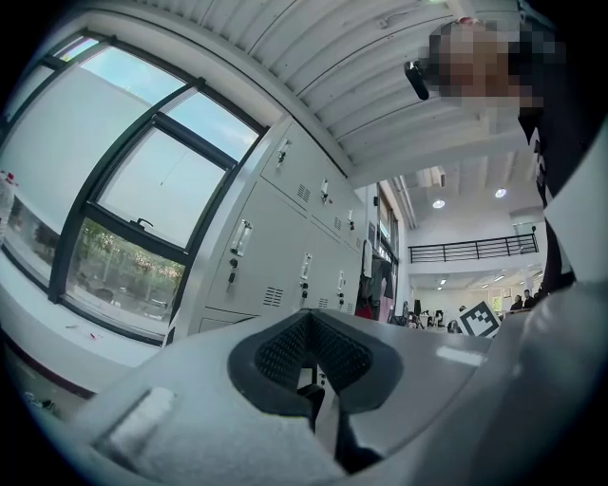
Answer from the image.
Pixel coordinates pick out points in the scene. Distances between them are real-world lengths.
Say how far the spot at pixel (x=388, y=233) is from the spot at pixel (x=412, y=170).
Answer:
It's about 3.51m.
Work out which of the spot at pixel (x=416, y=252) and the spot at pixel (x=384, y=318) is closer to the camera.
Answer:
The spot at pixel (x=384, y=318) is nearer the lens.
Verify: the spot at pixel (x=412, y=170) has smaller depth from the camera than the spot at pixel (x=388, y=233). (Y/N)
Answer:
Y.
